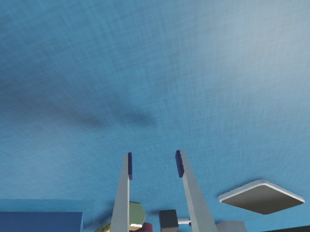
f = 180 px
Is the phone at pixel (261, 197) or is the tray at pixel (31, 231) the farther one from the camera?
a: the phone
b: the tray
a: the phone
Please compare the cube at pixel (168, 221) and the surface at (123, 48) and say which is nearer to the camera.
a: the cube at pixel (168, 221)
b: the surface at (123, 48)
b: the surface at (123, 48)
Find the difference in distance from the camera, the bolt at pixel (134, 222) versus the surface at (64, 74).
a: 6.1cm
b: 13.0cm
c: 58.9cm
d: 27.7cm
b: 13.0cm
